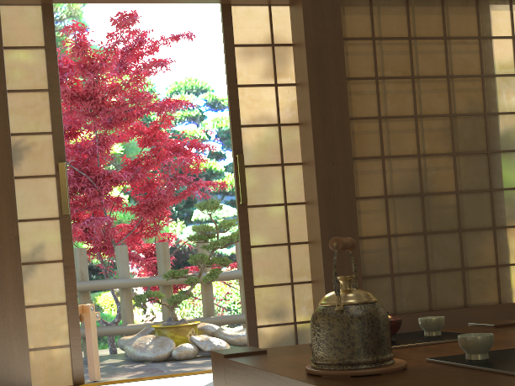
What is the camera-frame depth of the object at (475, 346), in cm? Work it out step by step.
Opposite edges: (457, 340), (493, 340)
Actual size across the view: about 7.9 cm
Size in the image = 493 - 457 = 36 px
Focal length: about 750 px
Distance from the camera = focal length * actual size / size in the image = 750 * 7.9 / 36 = 164.6 cm
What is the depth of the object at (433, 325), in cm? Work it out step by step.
Opposite edges: (418, 322), (444, 322)
Actual size across the view: about 7.7 cm
Size in the image = 444 - 418 = 26 px
Distance from the camera = focal length * actual size / size in the image = 750 * 7.7 / 26 = 222.1 cm
